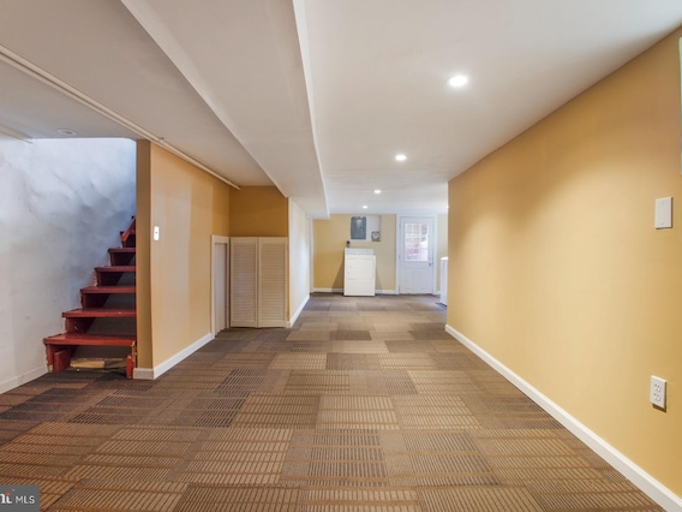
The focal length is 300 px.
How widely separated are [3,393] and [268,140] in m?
3.01

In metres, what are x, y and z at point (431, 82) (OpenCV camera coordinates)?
(0.56, -1.06, 1.86)

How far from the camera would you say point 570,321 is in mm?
2056

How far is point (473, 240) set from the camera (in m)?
3.69

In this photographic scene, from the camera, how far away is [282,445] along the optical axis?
187 cm

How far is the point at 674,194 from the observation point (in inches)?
55.9

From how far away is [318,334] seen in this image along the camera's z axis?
14.3ft

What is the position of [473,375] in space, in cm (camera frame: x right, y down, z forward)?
(127, 115, 292)

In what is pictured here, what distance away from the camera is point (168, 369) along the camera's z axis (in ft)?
9.99

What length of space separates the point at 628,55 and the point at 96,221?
16.0 feet

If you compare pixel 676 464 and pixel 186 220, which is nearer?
pixel 676 464

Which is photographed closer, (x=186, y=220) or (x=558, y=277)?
(x=558, y=277)

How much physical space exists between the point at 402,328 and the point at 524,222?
259cm

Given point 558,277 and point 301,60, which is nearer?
point 301,60

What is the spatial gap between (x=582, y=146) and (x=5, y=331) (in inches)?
181

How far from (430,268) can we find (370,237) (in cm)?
189

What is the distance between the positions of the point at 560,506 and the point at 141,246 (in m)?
3.43

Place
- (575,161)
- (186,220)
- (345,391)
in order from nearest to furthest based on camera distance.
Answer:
(575,161), (345,391), (186,220)

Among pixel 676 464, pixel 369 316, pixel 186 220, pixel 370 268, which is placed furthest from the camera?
pixel 370 268

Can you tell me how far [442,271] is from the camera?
23.9 feet

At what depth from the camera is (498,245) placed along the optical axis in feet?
10.1

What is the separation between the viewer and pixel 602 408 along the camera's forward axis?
1.79m

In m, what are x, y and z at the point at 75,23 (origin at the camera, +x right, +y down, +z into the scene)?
(-1.18, -1.03, 1.35)
